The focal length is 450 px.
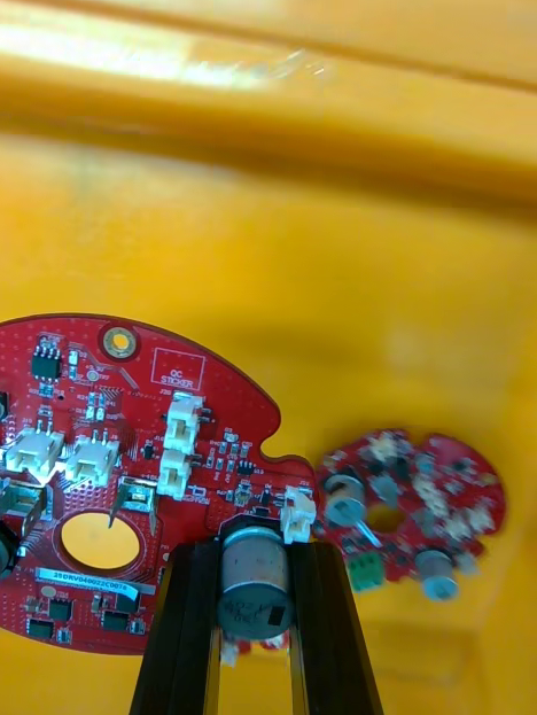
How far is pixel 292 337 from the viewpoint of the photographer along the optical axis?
7.47 inches

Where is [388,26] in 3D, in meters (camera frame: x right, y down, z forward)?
(0.026, -0.071, 0.095)

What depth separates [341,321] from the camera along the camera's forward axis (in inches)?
7.37

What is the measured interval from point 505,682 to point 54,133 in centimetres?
32.6

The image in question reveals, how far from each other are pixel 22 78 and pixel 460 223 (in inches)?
5.90

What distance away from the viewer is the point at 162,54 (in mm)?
97

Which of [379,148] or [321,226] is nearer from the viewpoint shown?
[379,148]

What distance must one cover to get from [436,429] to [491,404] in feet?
0.086

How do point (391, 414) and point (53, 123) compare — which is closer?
point (53, 123)

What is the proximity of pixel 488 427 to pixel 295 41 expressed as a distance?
17.7cm

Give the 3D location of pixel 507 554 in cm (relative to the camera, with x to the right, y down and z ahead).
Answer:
(12.2, 10.0, 23.3)

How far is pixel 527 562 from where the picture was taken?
0.744ft

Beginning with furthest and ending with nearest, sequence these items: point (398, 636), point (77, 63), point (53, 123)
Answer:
point (398, 636) → point (53, 123) → point (77, 63)

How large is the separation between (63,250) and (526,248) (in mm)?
182

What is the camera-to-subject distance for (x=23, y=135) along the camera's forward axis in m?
0.159

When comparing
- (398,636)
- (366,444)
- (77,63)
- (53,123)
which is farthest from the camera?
(398,636)

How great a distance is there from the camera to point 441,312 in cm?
18.6

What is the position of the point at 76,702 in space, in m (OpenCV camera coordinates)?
(-0.109, 0.195, 0.255)

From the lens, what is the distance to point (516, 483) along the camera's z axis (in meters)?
0.218

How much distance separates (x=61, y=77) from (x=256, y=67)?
4.5 cm

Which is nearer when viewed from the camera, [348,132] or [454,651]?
[348,132]

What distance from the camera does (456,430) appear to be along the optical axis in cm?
20.7

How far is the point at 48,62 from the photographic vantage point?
0.320 feet
